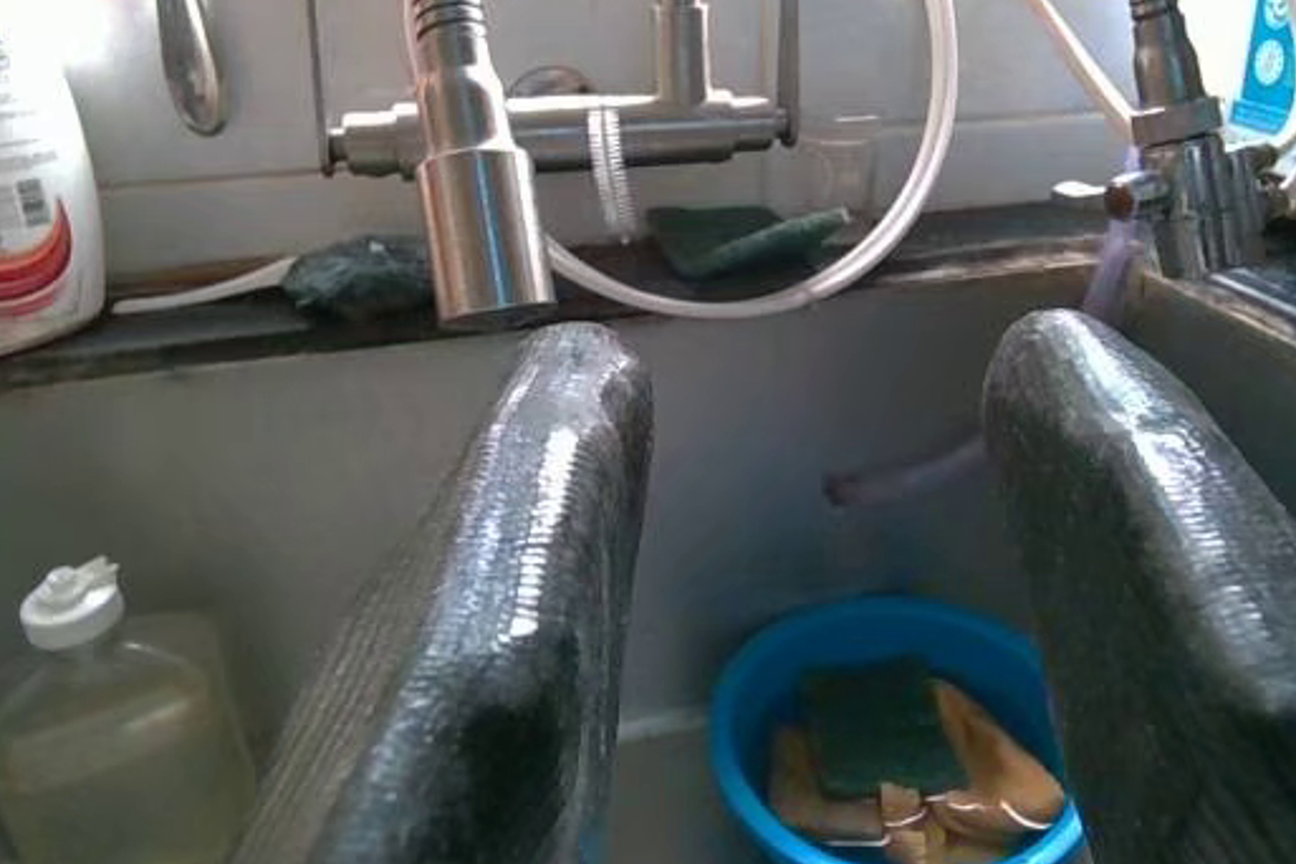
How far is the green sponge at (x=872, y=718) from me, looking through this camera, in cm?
Its depth is about 44.8 cm.
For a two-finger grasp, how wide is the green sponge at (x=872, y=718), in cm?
Somewhere near 6.0 cm.
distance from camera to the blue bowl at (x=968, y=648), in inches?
It's about 18.3 in away.
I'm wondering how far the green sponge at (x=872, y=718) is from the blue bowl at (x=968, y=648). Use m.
Somewhere around 0.056 m.
